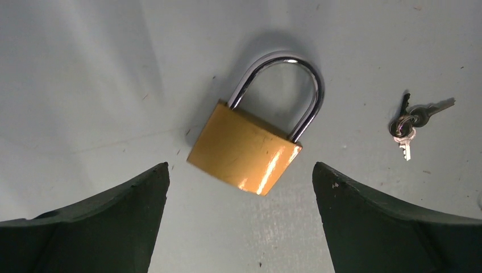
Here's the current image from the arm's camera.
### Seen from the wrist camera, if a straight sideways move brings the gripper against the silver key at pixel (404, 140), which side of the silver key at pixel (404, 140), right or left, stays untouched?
Right.

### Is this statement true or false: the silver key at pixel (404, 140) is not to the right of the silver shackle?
False.

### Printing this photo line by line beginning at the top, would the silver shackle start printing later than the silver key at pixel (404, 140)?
No.

